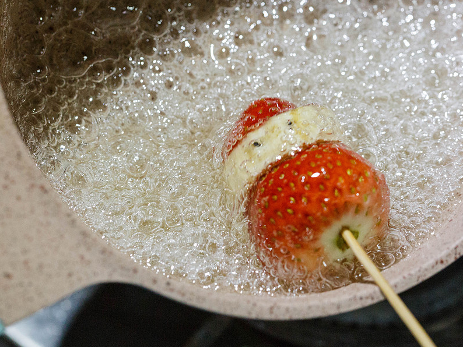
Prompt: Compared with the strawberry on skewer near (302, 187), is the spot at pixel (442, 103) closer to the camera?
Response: no

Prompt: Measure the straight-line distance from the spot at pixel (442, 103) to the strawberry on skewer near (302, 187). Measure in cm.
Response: 6.9 cm

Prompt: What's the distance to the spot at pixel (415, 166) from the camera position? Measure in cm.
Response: 19.7 cm

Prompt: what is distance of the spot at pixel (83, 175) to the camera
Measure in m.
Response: 0.186 m

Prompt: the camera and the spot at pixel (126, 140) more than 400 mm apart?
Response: no

